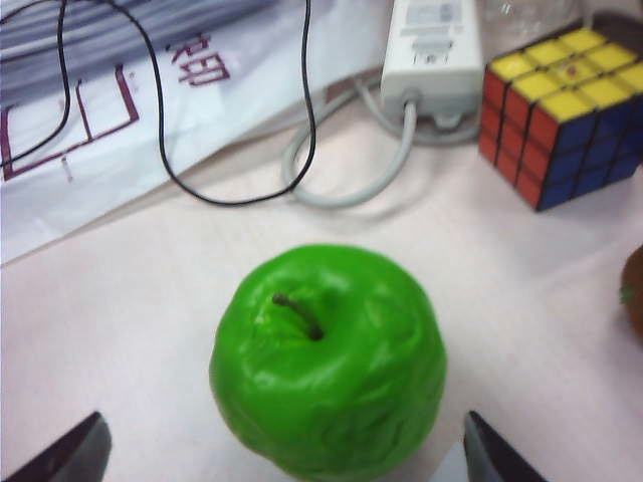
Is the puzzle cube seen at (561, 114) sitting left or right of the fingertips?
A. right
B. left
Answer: A
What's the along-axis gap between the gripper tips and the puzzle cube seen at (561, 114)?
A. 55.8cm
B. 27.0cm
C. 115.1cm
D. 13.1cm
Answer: D
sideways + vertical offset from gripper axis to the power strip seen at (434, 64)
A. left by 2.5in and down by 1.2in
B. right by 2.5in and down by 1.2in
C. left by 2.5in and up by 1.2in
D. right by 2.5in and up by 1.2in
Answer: D
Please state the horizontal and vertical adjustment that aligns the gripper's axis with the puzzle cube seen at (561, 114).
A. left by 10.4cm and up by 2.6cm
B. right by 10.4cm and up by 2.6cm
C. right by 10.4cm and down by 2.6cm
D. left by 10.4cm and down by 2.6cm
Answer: B
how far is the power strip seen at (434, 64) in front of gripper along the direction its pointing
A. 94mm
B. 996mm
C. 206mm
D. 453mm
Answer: C
